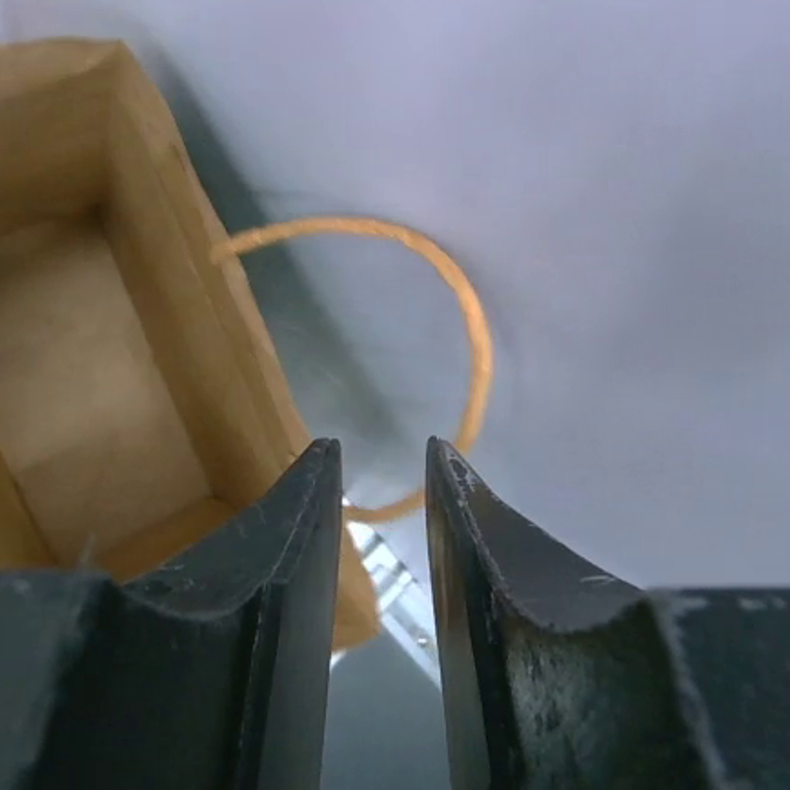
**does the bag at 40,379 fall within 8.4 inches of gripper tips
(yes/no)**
no

